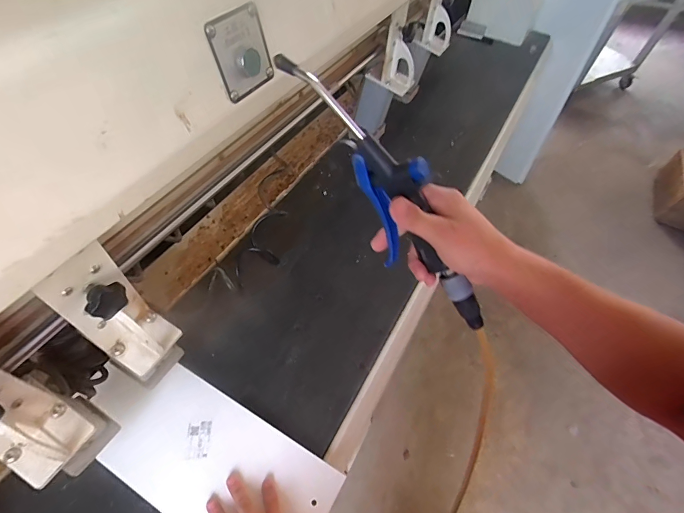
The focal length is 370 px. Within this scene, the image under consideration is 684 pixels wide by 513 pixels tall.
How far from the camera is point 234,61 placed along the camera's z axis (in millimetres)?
372

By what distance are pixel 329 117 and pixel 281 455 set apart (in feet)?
4.624

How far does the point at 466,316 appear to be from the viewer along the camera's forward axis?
0.394 meters

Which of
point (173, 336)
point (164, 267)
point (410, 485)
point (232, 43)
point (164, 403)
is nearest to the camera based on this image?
point (232, 43)

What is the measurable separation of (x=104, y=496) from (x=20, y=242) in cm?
46.4

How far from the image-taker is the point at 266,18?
39.1 cm

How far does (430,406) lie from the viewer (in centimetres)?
151.0

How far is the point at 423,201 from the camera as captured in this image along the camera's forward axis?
0.353 metres

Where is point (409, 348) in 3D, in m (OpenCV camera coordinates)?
(0.293, 0.400, 1.615)

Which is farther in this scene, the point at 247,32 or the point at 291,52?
the point at 291,52

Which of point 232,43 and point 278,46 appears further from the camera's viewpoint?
point 278,46

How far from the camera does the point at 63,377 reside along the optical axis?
1.494 feet

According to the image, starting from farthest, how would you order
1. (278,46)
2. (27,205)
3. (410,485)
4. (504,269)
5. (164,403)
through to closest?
(410,485) → (164,403) → (278,46) → (504,269) → (27,205)

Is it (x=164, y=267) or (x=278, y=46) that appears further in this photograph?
(x=164, y=267)

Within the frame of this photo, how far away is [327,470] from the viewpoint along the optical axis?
574mm

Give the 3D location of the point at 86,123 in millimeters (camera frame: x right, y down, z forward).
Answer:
(-188, -98, 275)

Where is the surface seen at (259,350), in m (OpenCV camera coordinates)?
(-0.150, 0.171, 0.678)

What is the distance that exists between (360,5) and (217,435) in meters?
0.686

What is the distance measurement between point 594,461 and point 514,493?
335 millimetres

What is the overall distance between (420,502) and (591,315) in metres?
1.274

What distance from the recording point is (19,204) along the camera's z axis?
9.99 inches

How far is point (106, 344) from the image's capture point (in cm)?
42.5

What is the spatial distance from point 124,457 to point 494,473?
4.467 ft
